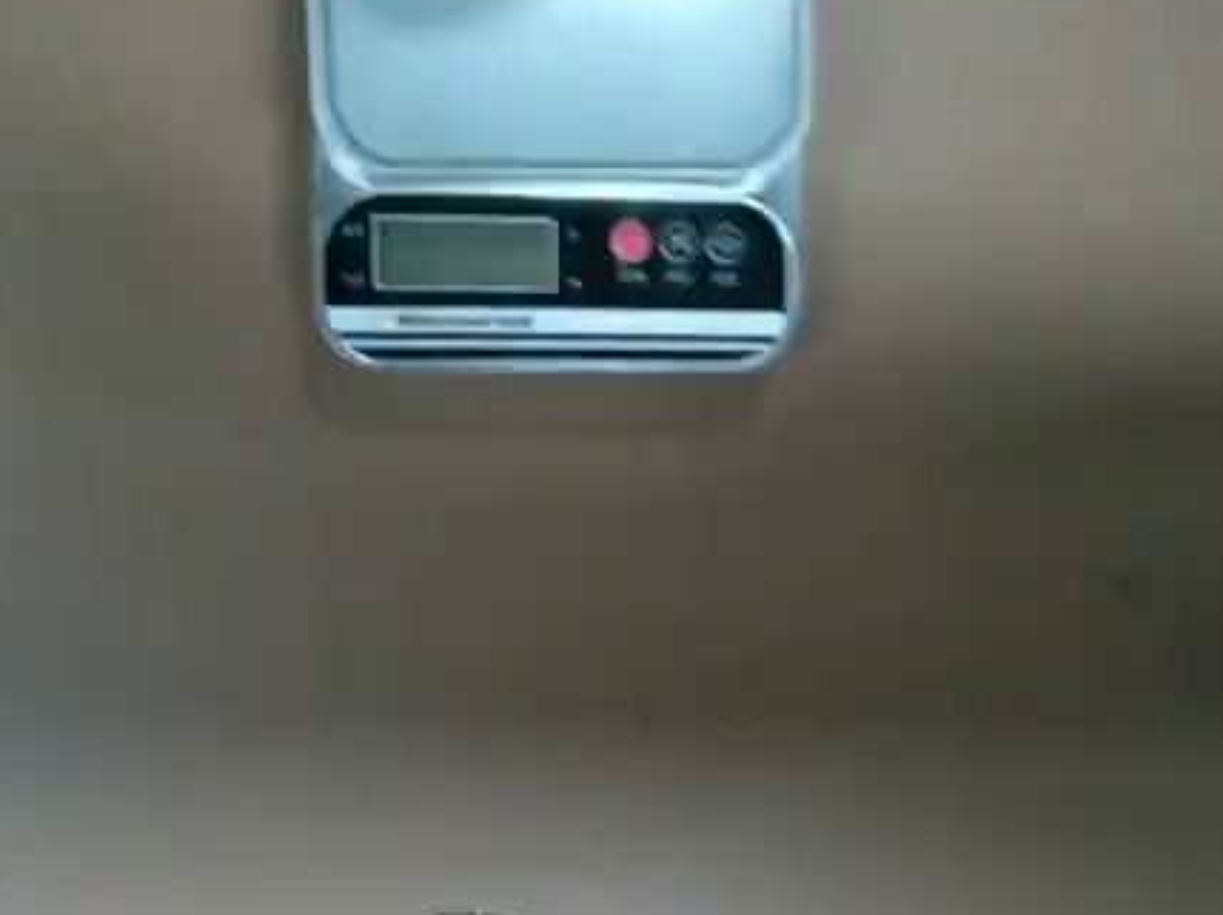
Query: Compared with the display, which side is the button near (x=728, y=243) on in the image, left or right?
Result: Right
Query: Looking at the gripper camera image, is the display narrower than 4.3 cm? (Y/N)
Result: Y
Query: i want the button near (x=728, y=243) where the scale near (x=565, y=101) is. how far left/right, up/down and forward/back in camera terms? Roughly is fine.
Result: Left 5 cm, then up 3 cm, then back 2 cm
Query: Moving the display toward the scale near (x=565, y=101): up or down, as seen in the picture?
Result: Up
